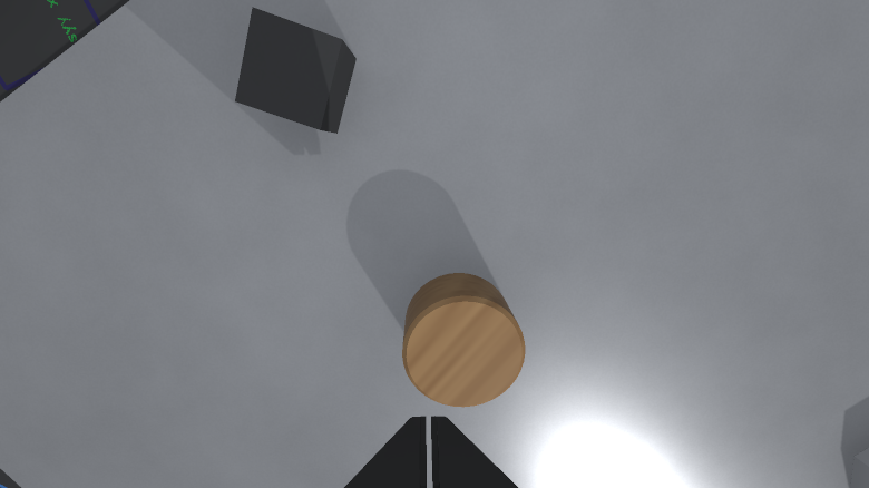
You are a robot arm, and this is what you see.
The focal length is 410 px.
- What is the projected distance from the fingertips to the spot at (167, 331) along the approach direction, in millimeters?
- 50 mm
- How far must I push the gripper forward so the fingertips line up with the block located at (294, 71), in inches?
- 1.1 in
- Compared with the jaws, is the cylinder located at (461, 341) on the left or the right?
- right
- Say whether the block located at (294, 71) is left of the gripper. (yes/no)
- yes
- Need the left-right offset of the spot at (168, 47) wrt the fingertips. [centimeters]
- 8.2 cm to the left
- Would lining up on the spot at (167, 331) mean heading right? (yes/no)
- no
